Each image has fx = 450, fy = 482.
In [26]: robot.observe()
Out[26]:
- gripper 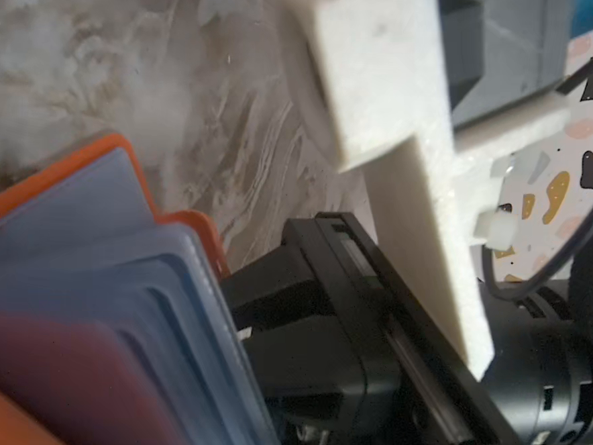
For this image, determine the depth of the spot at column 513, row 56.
Approx. 82 millimeters.
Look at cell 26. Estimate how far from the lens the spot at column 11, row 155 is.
Approx. 114 millimeters.
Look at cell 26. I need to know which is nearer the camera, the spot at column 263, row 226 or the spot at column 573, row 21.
The spot at column 573, row 21.
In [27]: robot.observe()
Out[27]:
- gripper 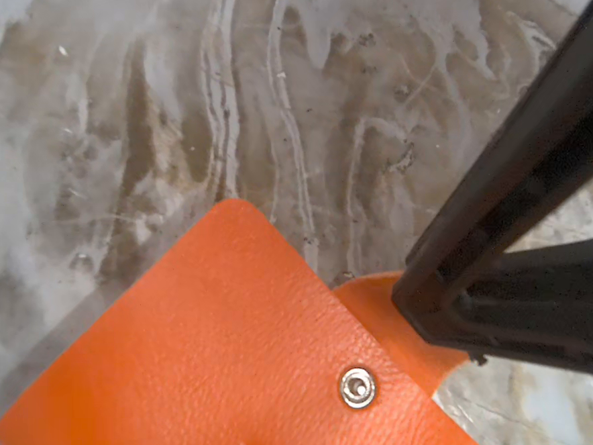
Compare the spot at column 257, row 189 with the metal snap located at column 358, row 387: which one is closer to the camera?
The metal snap located at column 358, row 387.
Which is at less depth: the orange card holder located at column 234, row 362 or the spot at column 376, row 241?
The orange card holder located at column 234, row 362.
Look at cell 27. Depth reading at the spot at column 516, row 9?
Approx. 173 millimeters.
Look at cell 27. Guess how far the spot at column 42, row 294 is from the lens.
Approx. 110 millimeters.
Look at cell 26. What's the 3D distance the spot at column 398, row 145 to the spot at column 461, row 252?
Approx. 24 millimeters.
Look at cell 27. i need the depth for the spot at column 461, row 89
Approx. 157 millimeters.
